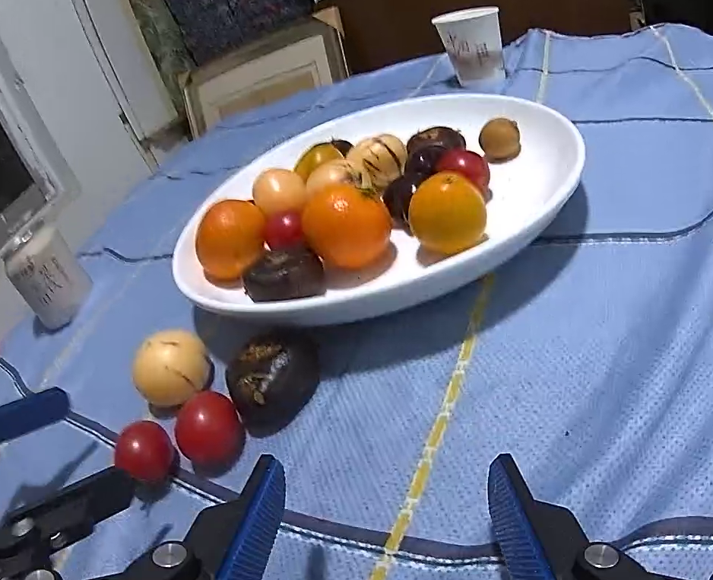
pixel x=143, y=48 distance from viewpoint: 142.2 centimeters
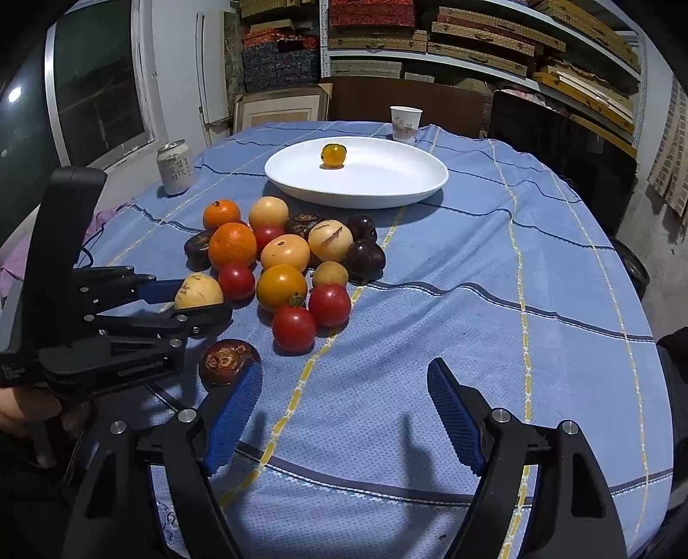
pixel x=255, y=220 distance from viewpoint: 24.8 centimeters
